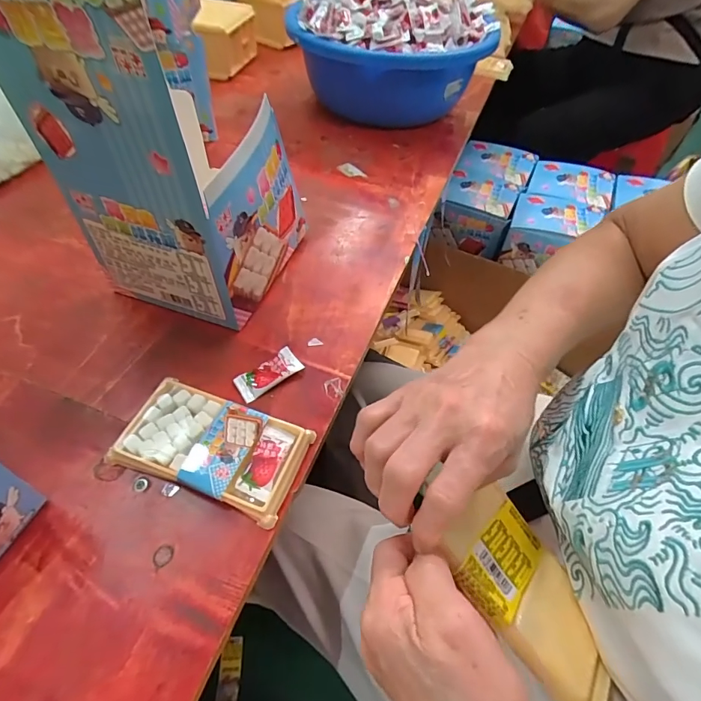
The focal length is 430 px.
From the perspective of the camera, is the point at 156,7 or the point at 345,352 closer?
the point at 345,352

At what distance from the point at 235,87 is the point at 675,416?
2.623 feet

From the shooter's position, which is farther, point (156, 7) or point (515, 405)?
point (156, 7)

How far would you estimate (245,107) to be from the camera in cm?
68.2

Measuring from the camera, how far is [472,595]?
0.779 ft

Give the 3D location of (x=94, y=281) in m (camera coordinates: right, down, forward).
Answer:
(-0.261, -0.071, 0.436)

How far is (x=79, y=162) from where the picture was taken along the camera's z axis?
310 millimetres

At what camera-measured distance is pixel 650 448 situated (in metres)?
0.212

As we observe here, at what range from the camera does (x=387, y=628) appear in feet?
0.655

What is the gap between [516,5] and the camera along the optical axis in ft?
3.593

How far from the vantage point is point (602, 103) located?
107.4 cm

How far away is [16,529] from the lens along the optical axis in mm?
279

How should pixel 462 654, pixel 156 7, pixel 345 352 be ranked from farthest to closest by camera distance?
pixel 156 7
pixel 345 352
pixel 462 654

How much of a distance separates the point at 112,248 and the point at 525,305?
0.344 metres

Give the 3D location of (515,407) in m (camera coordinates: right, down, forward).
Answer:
(0.092, 0.032, 0.239)

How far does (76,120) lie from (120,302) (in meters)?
0.183

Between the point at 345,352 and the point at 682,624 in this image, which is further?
the point at 345,352

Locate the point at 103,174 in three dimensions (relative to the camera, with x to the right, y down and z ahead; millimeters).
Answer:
(-178, -127, 309)

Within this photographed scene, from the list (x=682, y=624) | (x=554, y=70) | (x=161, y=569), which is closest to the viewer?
(x=682, y=624)

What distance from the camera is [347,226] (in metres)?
0.520

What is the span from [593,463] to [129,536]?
299mm

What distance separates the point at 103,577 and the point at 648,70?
1442mm

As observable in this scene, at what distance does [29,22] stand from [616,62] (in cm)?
131.4
